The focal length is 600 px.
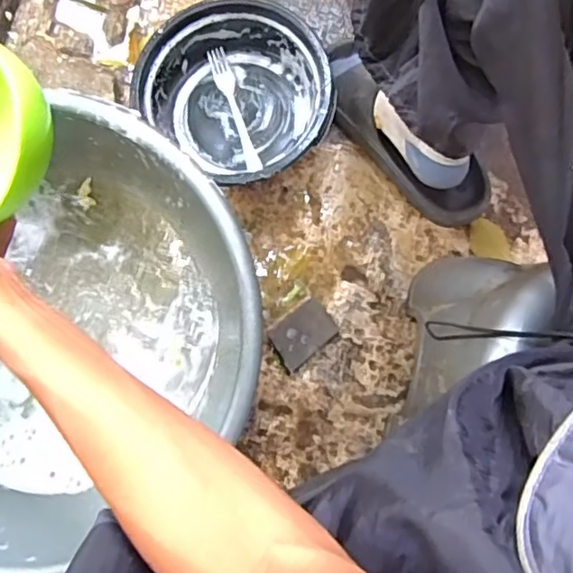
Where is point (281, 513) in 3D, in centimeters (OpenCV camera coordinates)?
(-0.4, 10.7, 31.6)

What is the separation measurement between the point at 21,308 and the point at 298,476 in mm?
445

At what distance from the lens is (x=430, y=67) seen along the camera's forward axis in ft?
1.54

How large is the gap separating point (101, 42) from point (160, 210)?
0.957 ft

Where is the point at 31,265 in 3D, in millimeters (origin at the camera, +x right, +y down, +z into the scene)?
(-299, -29, 696)

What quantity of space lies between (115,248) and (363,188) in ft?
1.03

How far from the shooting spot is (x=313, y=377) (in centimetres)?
73.9

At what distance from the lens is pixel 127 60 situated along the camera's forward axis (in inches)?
31.26

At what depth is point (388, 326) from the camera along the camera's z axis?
2.437 feet

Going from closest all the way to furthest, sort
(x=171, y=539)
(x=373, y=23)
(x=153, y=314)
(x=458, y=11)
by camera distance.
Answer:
(x=171, y=539) < (x=458, y=11) < (x=373, y=23) < (x=153, y=314)

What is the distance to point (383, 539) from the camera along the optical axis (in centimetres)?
33.8

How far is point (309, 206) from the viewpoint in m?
0.76

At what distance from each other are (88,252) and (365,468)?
0.45 meters

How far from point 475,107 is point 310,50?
0.26 m

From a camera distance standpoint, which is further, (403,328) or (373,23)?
(403,328)

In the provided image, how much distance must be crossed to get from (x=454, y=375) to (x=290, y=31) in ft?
1.41

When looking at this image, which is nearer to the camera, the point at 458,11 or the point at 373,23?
the point at 458,11

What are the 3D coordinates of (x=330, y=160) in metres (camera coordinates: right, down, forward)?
(0.055, -0.167, 0.761)

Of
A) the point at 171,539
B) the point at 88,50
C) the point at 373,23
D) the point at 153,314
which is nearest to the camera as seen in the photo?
the point at 171,539

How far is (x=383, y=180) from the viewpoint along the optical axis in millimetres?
760

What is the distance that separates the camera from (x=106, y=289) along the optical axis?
0.69 metres

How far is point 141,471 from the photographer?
0.32m

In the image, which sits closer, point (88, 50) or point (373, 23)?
point (373, 23)
